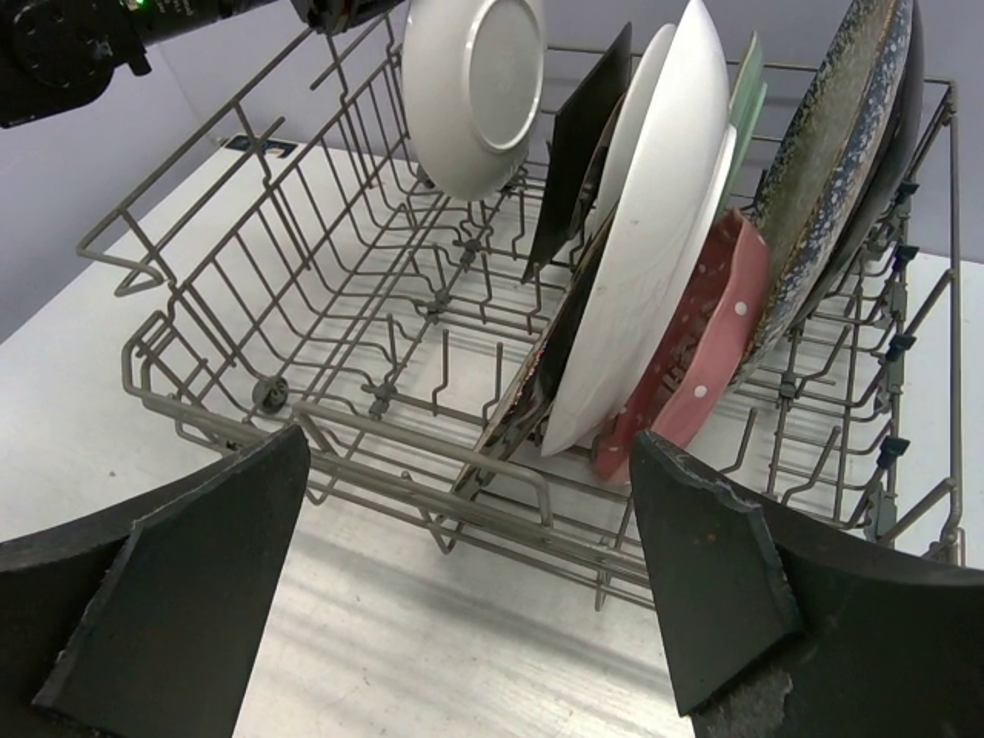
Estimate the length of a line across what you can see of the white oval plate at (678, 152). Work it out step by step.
Physical span ≈ 18.3 cm
Edges: (594, 426), (717, 39)
Span in pixels = √((717 - 594)² + (426 - 39)²) = 406 px
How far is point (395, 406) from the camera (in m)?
0.52
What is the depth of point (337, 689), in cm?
40.4
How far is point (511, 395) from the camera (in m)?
0.26
